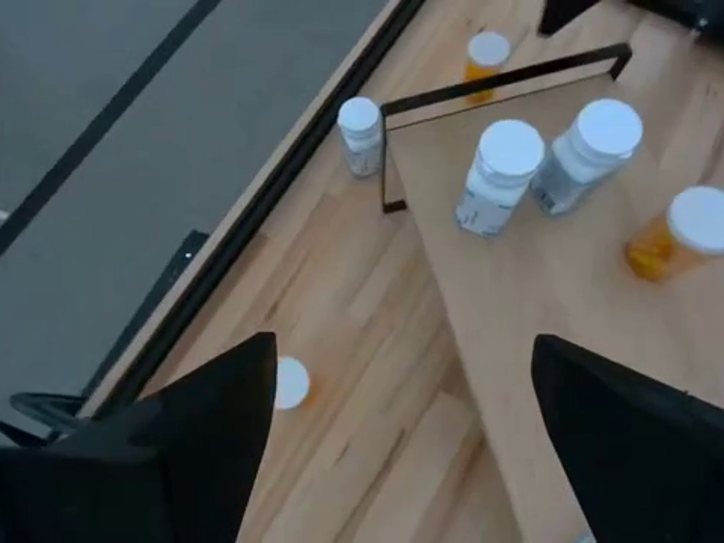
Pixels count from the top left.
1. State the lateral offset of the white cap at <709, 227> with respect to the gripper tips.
Right 19.1 cm
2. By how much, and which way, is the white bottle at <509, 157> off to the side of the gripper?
Right 7.2 cm
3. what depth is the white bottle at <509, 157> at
29.2 cm
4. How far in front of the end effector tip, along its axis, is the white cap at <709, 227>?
18.5 cm
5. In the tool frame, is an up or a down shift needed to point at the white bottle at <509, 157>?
Up
